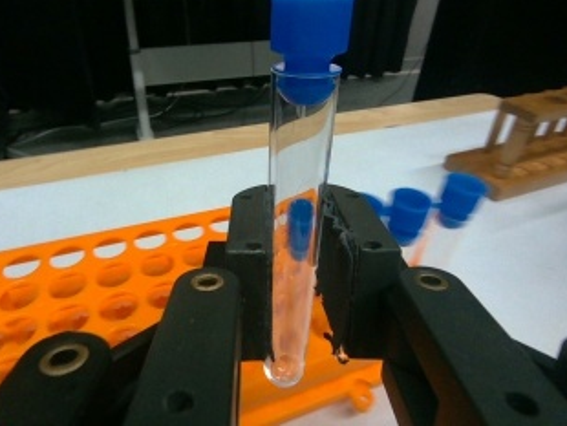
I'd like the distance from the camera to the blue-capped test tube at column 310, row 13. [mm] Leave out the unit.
61
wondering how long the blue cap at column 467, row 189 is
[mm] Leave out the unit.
22
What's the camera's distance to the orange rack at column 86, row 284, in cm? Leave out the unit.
20.1
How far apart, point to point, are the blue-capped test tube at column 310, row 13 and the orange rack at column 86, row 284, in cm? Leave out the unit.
18.2
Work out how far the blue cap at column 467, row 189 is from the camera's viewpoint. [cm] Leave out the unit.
15.6
